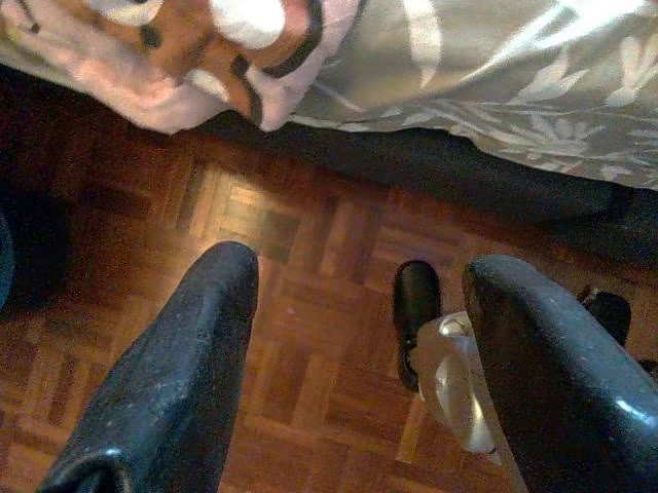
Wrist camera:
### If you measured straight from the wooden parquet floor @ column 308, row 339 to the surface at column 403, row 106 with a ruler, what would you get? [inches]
Around 17.7in.

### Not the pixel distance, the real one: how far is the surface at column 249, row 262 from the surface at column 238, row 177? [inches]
23.6in or so.

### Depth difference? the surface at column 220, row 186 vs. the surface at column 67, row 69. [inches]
It's 14.8in farther away.

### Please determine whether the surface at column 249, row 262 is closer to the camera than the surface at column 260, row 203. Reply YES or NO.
YES.

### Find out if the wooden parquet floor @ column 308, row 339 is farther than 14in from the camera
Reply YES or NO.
YES.

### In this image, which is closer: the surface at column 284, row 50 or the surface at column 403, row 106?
The surface at column 284, row 50 is in front.

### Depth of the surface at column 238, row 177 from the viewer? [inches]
I'd estimate 26.3in.

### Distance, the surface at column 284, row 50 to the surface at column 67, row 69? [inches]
Looks like 6.7in.

